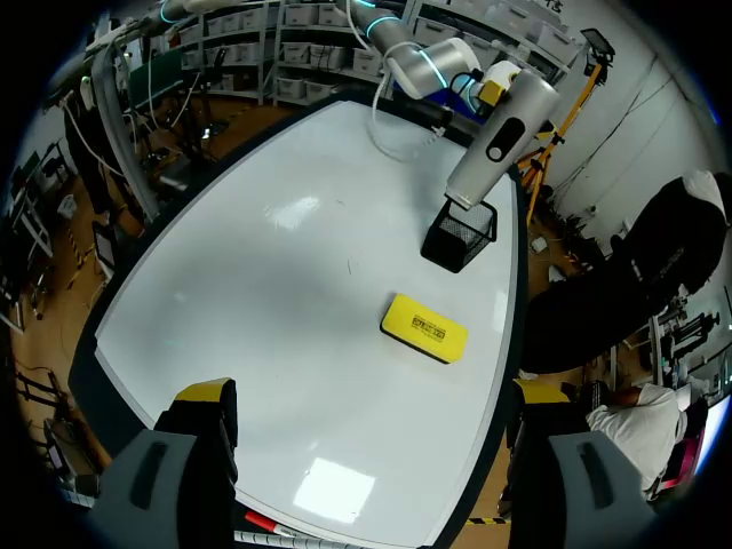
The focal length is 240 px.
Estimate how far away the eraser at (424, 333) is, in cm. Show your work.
Real span ≈ 5.2 cm
Edge pixels: (416, 349), (436, 312)
Apparent span = √((436 − 416)² + (349 − 312)²) = 42 px
Depth = focal length × real span / apparent span = 240 × 5.2 / 42 = 29.7 cm
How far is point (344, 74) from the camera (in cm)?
152.3
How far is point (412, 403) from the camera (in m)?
0.264
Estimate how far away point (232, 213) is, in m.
0.333
